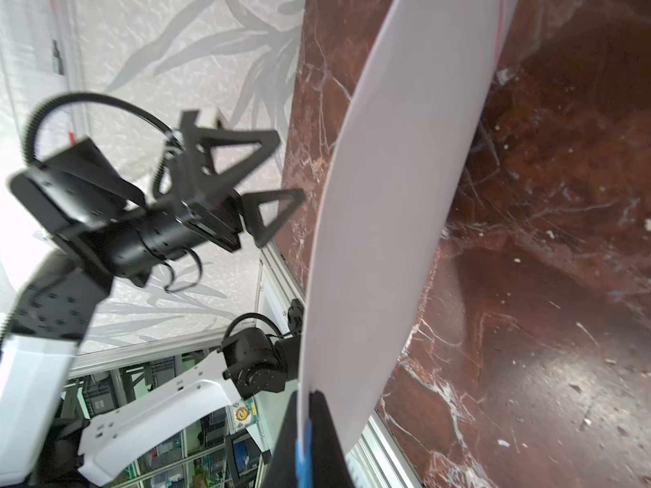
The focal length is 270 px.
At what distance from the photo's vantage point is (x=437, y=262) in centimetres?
26.7

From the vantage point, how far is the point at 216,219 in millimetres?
240

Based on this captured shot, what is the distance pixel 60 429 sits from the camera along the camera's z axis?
0.329 meters

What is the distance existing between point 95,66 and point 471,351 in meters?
0.616

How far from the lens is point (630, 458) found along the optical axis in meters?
0.168

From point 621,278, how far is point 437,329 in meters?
0.134

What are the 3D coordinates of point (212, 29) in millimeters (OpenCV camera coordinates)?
(-194, -341, 455)

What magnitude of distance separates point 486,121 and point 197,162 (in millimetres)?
230

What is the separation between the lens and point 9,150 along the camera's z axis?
0.398 meters

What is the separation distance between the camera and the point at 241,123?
0.549m

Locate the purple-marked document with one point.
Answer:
(388, 212)

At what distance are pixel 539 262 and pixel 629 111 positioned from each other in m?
0.088

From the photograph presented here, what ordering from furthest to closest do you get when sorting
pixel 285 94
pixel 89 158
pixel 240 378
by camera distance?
pixel 285 94 → pixel 240 378 → pixel 89 158

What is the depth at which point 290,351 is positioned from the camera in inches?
17.40

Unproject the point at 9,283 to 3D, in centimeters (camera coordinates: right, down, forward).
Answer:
(-60.8, 7.0, 48.0)

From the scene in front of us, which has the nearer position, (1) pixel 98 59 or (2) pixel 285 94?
(1) pixel 98 59

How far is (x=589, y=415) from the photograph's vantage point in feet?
0.597

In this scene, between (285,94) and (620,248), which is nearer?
(620,248)
